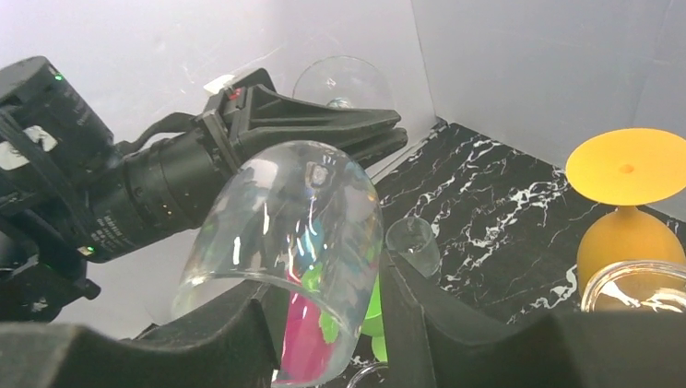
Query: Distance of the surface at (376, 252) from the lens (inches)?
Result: Somewhere near 5.7 inches.
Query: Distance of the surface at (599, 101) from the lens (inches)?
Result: Somewhere near 22.6 inches.
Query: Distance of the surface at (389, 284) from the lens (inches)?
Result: Somewhere near 4.7 inches.
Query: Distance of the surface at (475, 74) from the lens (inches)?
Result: Somewhere near 29.2 inches.
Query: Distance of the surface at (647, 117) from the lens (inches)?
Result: Somewhere near 20.9 inches.
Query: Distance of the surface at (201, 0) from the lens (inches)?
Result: Somewhere near 22.0 inches.
